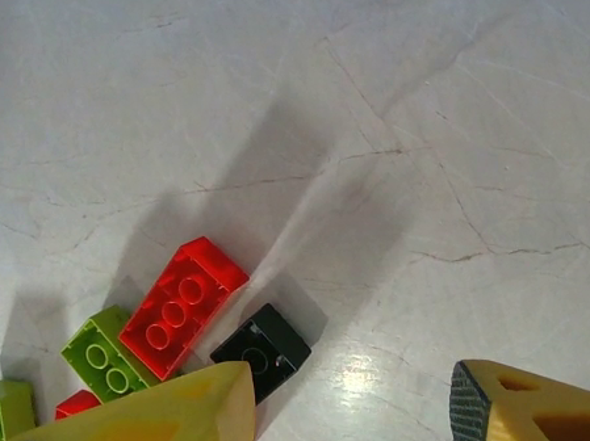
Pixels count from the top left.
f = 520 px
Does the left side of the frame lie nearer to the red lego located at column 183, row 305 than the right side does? yes
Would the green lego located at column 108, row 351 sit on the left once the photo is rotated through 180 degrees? no
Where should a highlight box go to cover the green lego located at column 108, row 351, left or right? left
